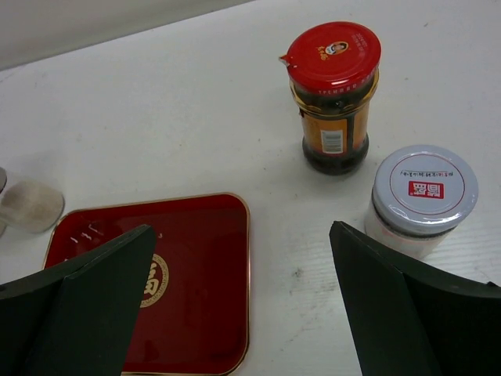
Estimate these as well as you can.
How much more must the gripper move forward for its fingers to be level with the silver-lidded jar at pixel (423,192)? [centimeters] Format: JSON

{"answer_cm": 4.5}

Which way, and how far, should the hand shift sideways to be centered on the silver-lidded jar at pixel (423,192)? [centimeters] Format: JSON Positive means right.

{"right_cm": 11.7}

